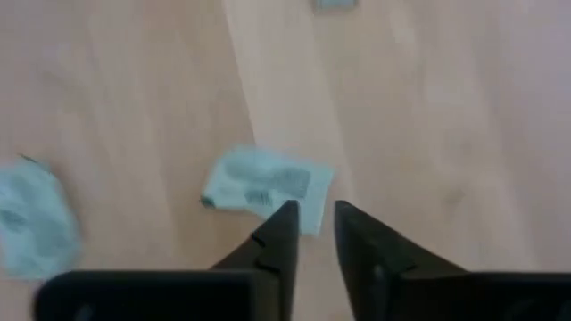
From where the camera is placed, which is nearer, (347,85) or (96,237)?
(96,237)

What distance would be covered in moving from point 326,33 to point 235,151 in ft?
0.268

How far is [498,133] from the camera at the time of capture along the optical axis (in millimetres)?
164

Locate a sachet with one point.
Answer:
(266, 187)

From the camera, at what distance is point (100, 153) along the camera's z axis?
13.4 centimetres

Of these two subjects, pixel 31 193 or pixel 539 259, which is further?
pixel 539 259

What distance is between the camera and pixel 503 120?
16.6 centimetres

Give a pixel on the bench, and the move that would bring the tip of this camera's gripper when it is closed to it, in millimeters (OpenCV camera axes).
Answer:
(428,134), offset (68, -34, 49)

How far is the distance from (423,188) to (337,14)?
0.106 meters

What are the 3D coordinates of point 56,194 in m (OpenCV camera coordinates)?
(-0.103, 0.015, 0.128)

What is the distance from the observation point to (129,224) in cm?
13.2

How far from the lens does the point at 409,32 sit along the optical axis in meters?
0.165

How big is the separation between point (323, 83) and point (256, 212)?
0.076 m

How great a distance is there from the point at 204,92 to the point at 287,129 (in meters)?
0.046

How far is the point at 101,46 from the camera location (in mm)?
140

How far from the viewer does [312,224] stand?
0.471ft

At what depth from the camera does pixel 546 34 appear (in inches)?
6.99

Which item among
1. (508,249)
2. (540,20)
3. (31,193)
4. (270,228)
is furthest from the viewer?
(540,20)

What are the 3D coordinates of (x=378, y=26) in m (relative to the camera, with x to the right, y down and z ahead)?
(0.052, -0.077, 0.162)
